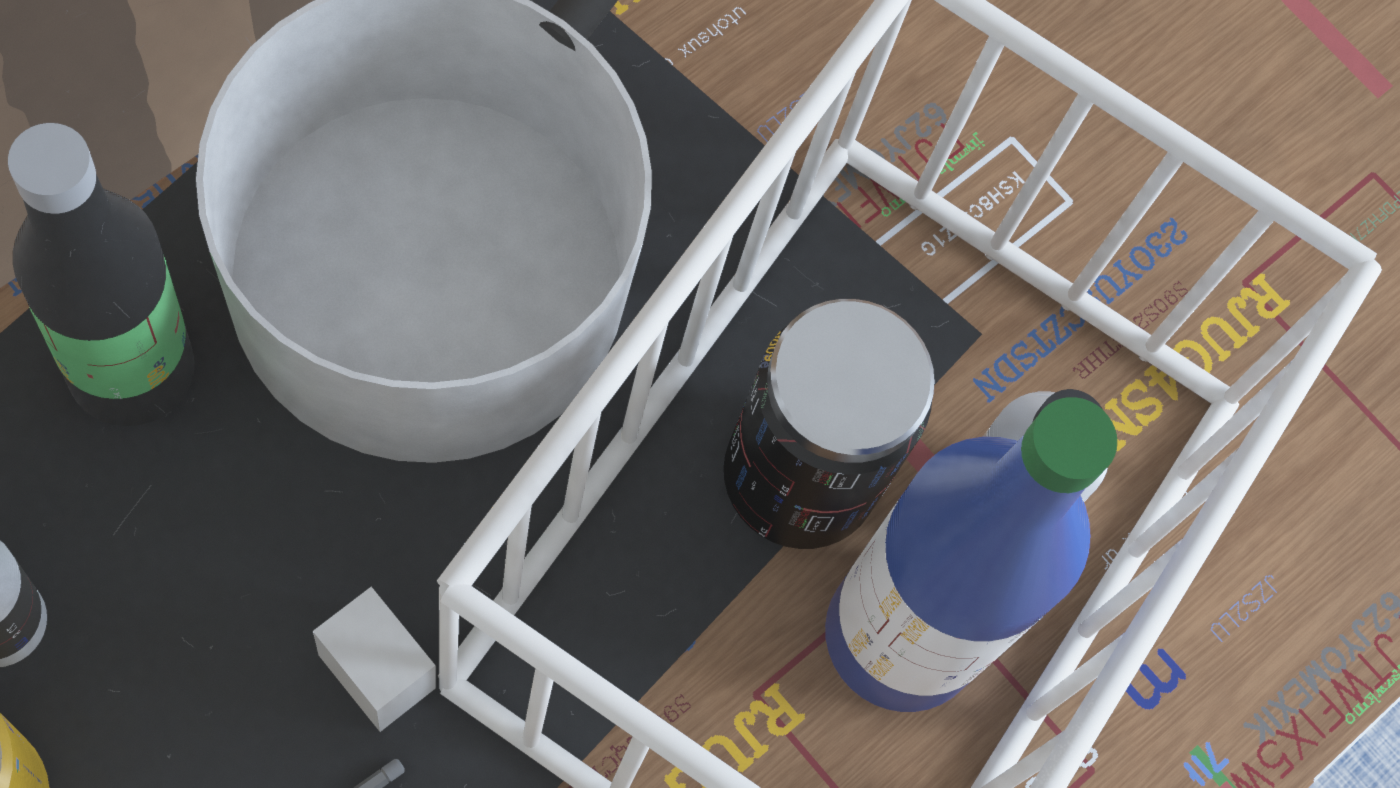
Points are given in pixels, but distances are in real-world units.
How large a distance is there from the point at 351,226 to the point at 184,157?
2.076ft

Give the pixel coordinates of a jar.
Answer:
(828, 422)

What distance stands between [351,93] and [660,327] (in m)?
0.280

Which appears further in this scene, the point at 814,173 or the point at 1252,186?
the point at 814,173

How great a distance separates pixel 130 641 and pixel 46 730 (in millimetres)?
53

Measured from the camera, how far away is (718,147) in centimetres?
111.7

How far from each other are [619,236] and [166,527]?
257 mm

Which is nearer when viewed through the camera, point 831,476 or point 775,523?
point 831,476

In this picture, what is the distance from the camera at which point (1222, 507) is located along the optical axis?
2.882 ft

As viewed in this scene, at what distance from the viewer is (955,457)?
858 mm

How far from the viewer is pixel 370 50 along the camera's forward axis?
1.048 m

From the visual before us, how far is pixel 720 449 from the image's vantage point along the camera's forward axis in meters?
1.064

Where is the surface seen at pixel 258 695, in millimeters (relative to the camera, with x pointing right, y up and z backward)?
(-202, -138, -1000)

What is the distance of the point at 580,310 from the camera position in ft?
3.527

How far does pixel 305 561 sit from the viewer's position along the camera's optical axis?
102.3 cm

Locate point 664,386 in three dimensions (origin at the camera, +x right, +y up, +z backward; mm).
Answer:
(-17, 4, -1057)

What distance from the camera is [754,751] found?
1017 millimetres

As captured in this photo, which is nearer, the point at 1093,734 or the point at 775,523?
the point at 1093,734

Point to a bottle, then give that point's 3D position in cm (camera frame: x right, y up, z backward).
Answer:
(969, 559), at (10.3, -6.3, -83.7)
